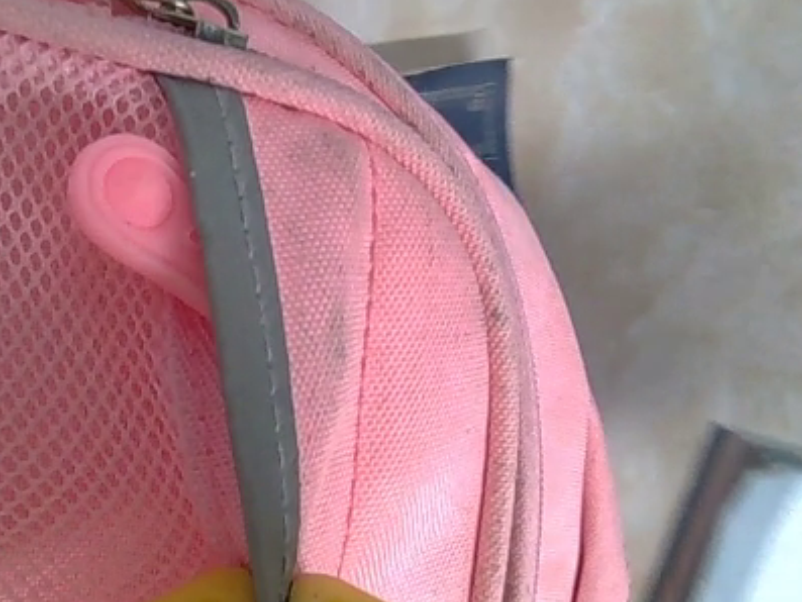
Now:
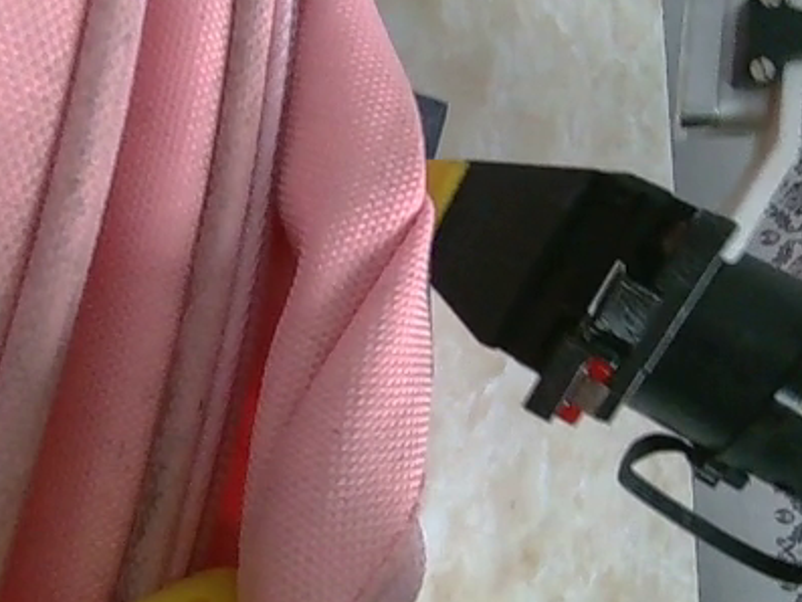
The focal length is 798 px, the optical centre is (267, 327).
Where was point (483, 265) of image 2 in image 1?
hidden
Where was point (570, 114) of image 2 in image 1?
out of view
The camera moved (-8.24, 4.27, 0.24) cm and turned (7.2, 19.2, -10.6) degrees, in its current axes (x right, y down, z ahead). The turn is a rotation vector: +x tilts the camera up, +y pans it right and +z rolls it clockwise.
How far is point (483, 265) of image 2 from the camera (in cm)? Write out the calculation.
In image 1: hidden, so can't triangulate
Depth by eye: about 23.8 cm
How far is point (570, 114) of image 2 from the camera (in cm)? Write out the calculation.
In image 1: out of view, so can't triangulate
Depth by eye: about 50.0 cm
